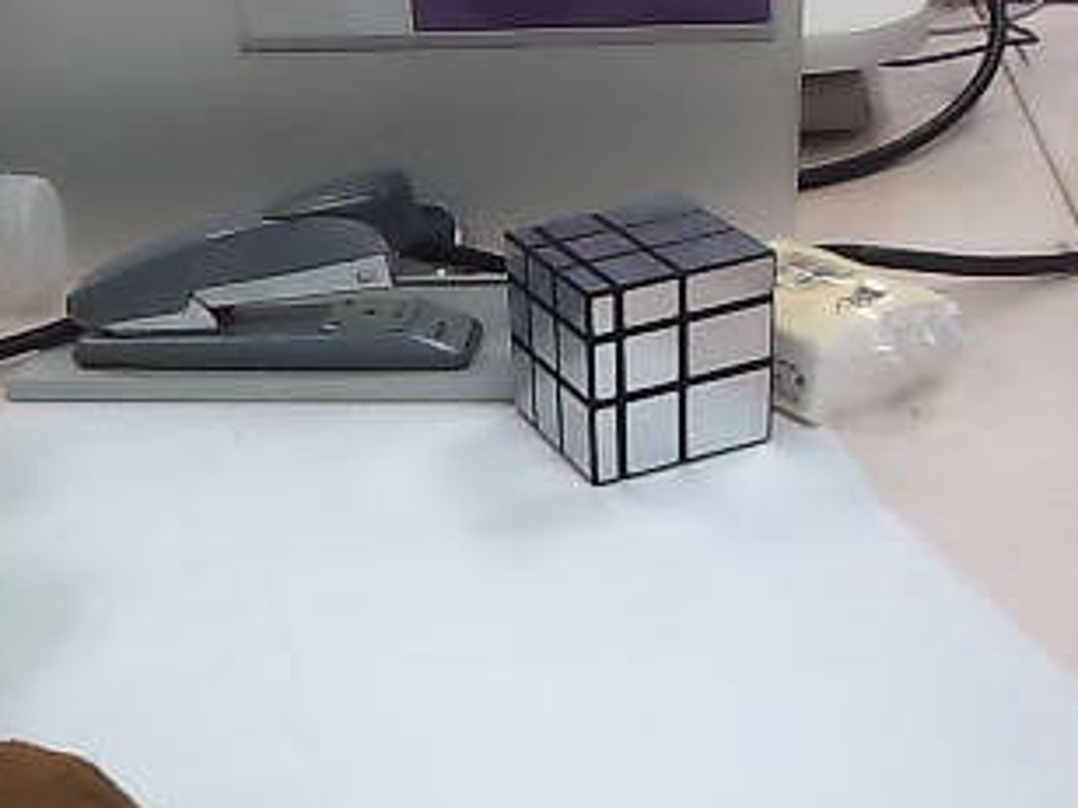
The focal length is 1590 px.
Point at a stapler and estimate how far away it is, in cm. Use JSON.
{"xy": [306, 285], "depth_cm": 51.5}
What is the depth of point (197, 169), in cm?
58.8
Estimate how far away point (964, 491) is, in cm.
43.1
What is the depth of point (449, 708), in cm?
36.7
